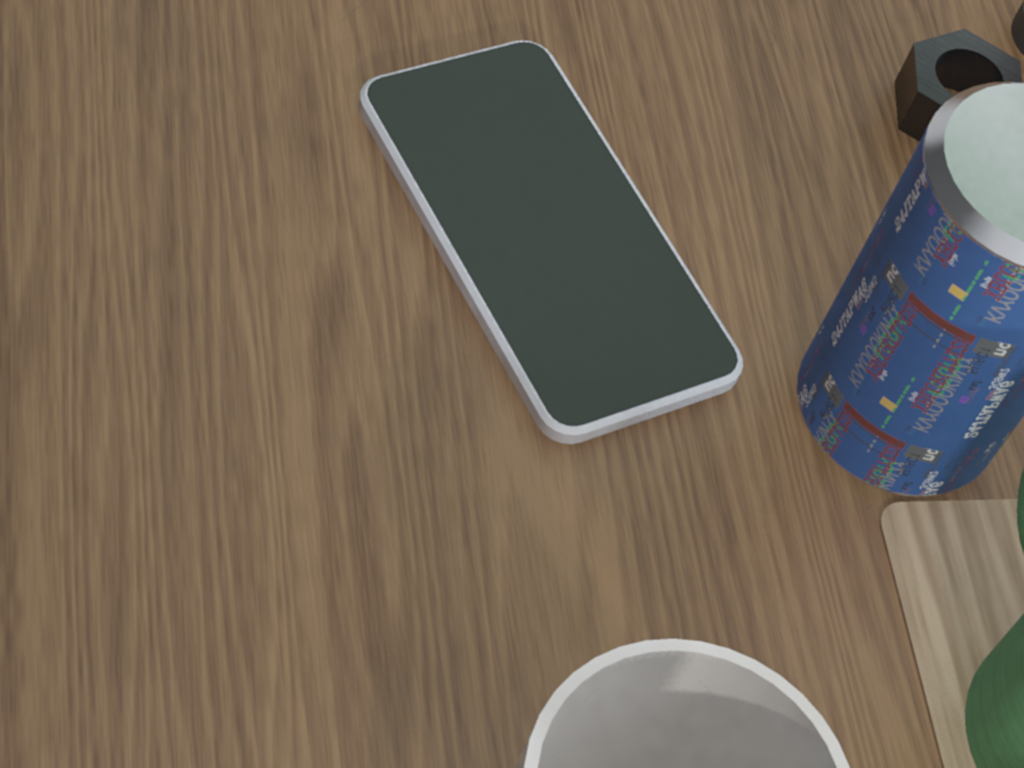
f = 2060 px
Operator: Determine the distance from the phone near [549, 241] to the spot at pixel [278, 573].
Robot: Approx. 0.144m.
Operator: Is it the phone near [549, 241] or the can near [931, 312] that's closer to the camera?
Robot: The can.
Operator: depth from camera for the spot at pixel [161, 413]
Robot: Approx. 0.596m.
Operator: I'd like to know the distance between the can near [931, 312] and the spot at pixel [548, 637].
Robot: Approx. 0.139m.
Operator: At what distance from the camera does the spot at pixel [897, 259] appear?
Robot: Approx. 0.563m.
